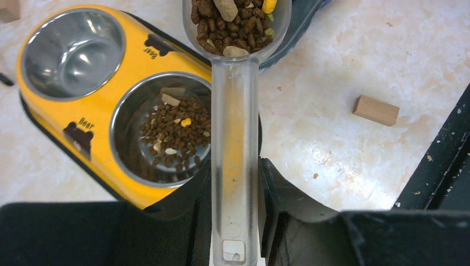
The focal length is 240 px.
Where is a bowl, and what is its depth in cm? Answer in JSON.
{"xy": [75, 45], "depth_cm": 34.5}
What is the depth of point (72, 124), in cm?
28.2
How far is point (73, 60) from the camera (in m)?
0.337
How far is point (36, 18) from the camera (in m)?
0.385
